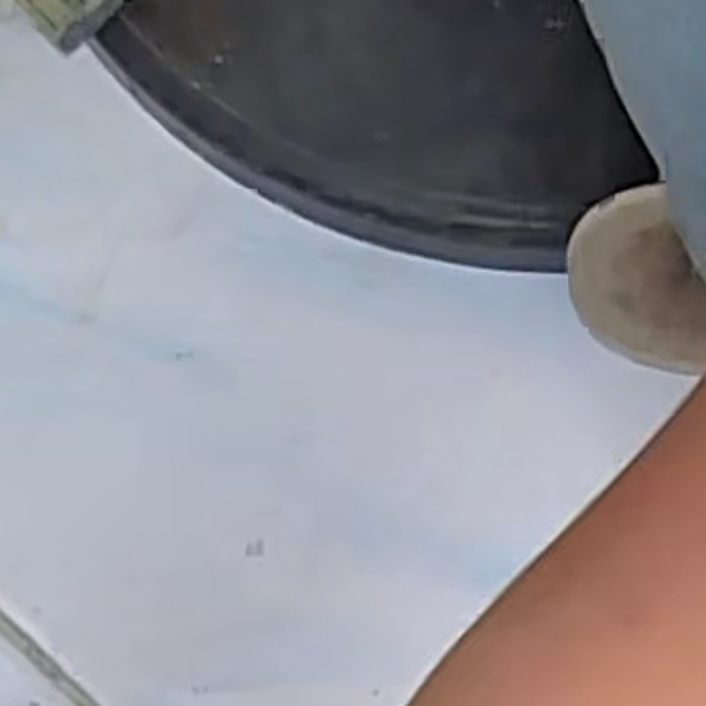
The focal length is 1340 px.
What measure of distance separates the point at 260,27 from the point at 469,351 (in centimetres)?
12.4

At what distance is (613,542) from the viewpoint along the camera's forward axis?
246 mm

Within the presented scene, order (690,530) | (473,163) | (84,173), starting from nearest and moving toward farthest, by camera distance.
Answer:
(690,530) → (473,163) → (84,173)

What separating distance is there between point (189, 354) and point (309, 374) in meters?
0.040

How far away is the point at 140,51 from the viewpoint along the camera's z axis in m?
0.431

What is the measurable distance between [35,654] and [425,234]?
18.0 centimetres

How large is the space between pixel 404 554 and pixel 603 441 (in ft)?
0.239

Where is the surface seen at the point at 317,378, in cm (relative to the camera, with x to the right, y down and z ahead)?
(-1.1, 0.8, 43.7)

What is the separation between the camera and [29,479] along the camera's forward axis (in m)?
0.437

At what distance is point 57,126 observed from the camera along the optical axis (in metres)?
0.461

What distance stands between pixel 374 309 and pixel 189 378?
0.064 m

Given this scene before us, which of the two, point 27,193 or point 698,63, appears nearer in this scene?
point 698,63

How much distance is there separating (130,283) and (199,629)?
0.381 ft

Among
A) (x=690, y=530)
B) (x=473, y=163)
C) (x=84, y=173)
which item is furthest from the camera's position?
(x=84, y=173)

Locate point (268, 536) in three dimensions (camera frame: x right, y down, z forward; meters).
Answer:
(-0.026, 0.058, 0.428)

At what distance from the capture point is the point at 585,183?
0.410m

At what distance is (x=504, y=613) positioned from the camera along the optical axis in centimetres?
25.2

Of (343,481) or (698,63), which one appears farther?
(343,481)

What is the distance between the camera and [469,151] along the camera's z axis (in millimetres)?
415

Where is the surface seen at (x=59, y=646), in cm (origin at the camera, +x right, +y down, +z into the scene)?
(-9.1, 9.1, 42.5)

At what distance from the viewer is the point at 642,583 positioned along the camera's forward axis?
23.7 centimetres

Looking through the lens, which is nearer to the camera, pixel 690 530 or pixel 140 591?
pixel 690 530

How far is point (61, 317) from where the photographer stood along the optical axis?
1.479 feet
